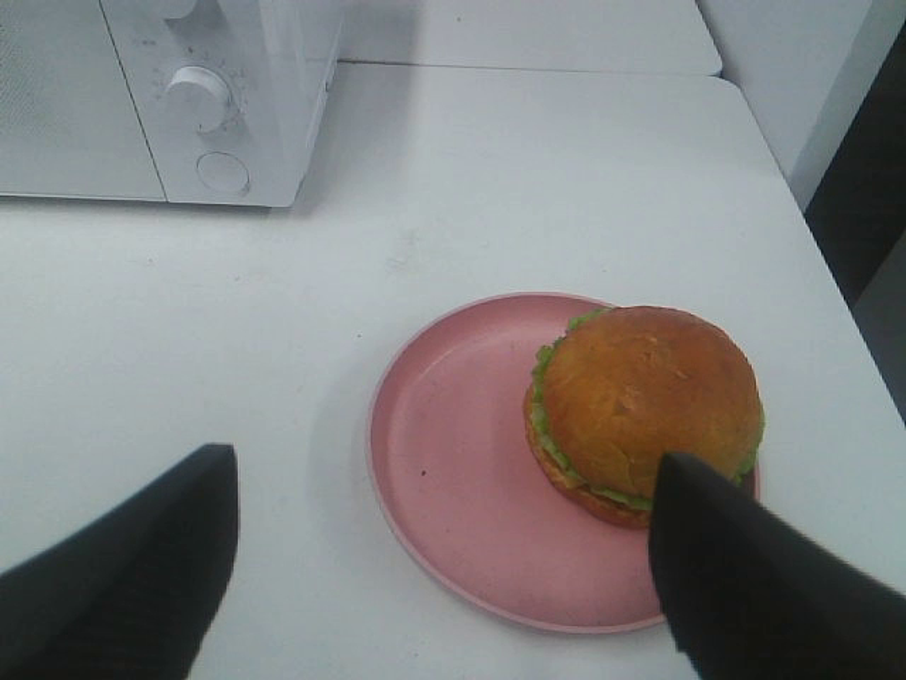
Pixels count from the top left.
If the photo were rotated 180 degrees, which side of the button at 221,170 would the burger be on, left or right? left
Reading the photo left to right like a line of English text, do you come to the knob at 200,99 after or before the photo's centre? before
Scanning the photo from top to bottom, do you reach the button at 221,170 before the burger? yes
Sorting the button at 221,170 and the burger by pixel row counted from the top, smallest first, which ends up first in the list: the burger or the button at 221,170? the button
